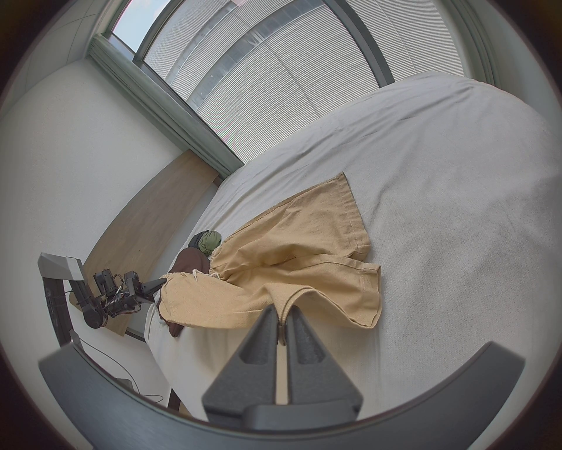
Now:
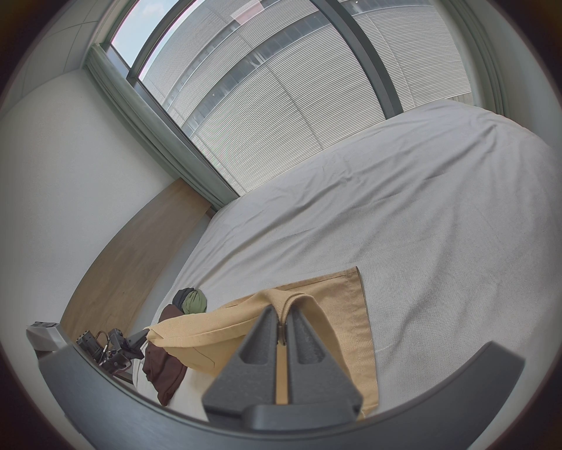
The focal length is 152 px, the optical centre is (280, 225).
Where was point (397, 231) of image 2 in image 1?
[373, 150]
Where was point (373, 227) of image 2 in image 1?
[357, 152]
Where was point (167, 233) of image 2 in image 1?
[179, 198]
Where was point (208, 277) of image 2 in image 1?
[222, 220]
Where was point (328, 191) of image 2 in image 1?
[324, 140]
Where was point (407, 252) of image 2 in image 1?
[380, 159]
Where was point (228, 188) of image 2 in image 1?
[234, 157]
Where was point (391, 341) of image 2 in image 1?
[372, 206]
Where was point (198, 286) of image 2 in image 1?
[212, 229]
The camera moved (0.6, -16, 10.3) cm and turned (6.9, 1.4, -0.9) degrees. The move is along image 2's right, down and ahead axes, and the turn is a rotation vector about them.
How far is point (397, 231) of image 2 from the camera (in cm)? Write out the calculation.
In image 1: (373, 150)
Lens distortion: too large to triangulate
Estimated depth ≈ 25.6 cm
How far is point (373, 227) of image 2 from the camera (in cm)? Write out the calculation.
In image 1: (357, 152)
Lens distortion: too large to triangulate
Estimated depth ≈ 29.8 cm
